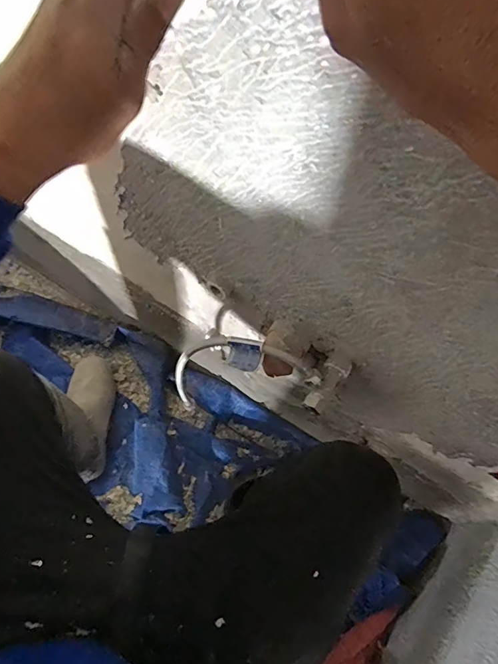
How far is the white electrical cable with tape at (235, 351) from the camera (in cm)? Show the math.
Edges: (178, 396), (299, 359)
Physical span ≈ 20.6 cm
Apparent span = √((299 - 178)² + (396 - 359)²) = 127 px
Focal length ≈ 440 px
Distance from the camera = focal length · physical span / apparent span = 440 · 20.6 / 127 = 71.4 cm
